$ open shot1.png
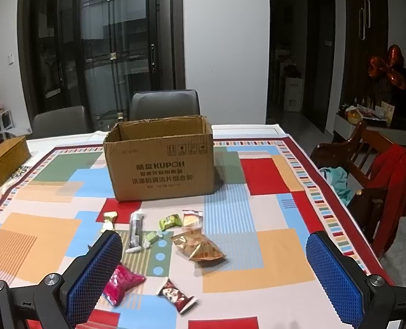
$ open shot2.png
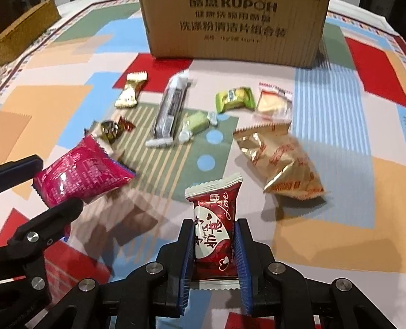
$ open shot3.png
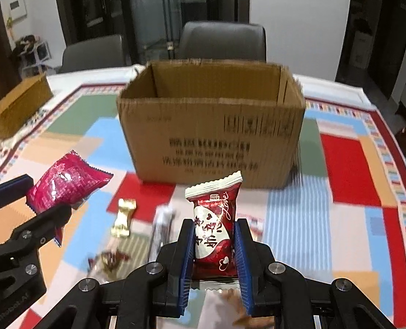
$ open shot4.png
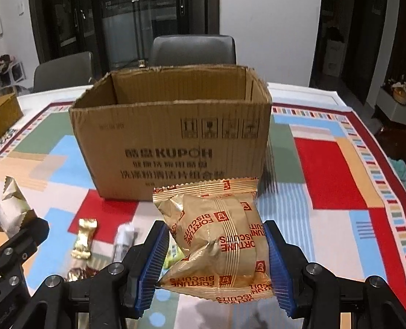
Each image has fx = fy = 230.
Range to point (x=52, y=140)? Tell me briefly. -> Maybe 46.6 cm.
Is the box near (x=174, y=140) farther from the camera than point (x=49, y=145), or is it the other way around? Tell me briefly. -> Point (x=49, y=145), it's more distant.
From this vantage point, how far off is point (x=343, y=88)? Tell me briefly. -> Somewhere near 259.1 cm.
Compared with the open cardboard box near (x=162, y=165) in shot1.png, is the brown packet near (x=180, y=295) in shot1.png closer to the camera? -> yes
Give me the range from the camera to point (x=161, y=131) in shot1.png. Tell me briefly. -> I'd estimate 58.2 cm.
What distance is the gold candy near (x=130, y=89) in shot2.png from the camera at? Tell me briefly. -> 26.8 cm, roughly.
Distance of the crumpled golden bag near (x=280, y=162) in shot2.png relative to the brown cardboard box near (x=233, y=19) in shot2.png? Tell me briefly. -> Just about 18.6 cm.
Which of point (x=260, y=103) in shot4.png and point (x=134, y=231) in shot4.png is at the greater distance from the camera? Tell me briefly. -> Point (x=134, y=231) in shot4.png, I'd say.
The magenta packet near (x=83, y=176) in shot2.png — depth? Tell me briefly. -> Roughly 13.2 cm from the viewpoint.
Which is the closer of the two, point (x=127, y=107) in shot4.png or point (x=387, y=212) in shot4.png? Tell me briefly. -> Closer: point (x=127, y=107) in shot4.png
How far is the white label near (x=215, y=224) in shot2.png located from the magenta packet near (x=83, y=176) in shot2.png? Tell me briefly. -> It comes to 8.9 cm.
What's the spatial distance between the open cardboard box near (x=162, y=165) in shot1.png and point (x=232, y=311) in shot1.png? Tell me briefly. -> Around 31.4 cm.
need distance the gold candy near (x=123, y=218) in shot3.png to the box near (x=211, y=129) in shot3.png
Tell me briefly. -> My estimate is 18.1 cm.
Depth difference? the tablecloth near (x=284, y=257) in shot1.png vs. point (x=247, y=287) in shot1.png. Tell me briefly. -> Roughly 4.7 cm.
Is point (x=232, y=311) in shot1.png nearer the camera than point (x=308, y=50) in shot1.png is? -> yes
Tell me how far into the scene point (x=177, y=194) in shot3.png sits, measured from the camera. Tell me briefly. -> Depth: 34.7 cm.
